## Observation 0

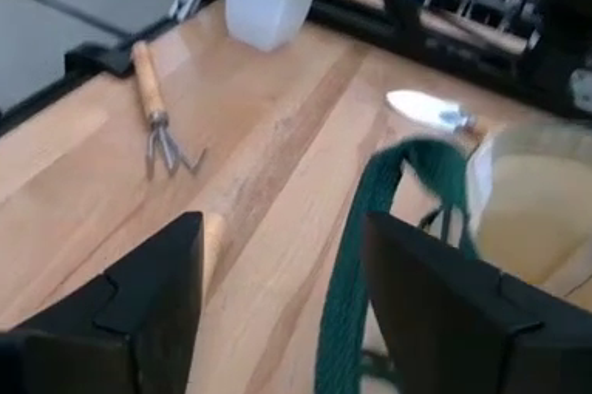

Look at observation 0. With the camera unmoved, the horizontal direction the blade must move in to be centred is left.
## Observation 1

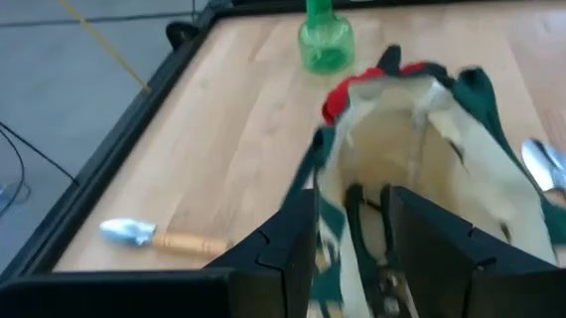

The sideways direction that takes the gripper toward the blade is right.
